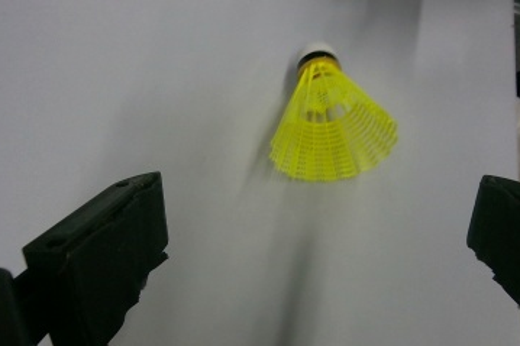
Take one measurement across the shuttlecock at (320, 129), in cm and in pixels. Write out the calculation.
Actual span ≈ 6.6 cm
Endpoints: (277, 170), (363, 90)
Span in the image = sqrt((363 - 277)^2 + (170 - 90)^2) = 117 px
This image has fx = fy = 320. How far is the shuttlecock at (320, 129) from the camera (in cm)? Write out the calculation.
Depth = focal length * actual span / span in the image = 320 * 6.6 / 117 = 18.1 cm
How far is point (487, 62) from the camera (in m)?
0.228
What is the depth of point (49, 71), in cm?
19.2
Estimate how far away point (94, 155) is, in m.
0.181
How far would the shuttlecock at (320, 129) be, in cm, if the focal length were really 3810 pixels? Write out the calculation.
Depth = focal length * actual span / span in the image = 3810 * 6.6 / 117 = 214.9 cm
